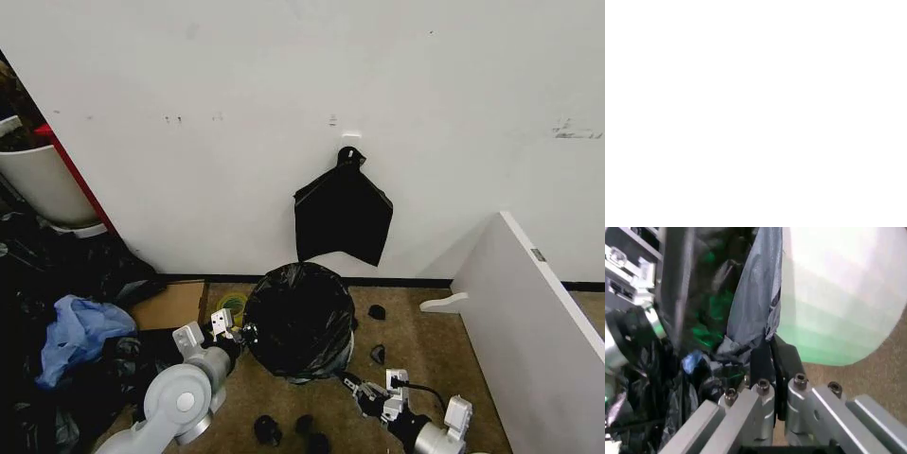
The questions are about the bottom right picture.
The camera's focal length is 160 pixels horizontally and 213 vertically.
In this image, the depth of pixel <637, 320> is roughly 22.5 centimeters.
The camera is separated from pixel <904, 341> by 30.6 centimeters.
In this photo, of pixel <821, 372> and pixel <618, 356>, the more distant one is pixel <821, 372>.
